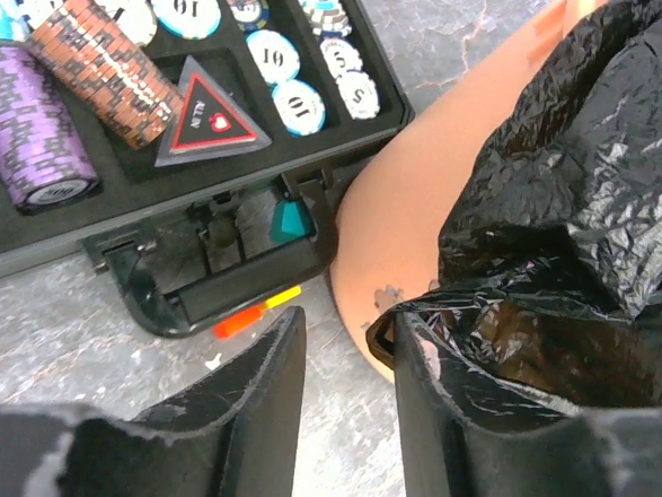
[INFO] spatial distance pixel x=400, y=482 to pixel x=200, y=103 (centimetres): 29.1
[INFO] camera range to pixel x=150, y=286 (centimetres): 26.5
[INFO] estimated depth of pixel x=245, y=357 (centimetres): 10.4
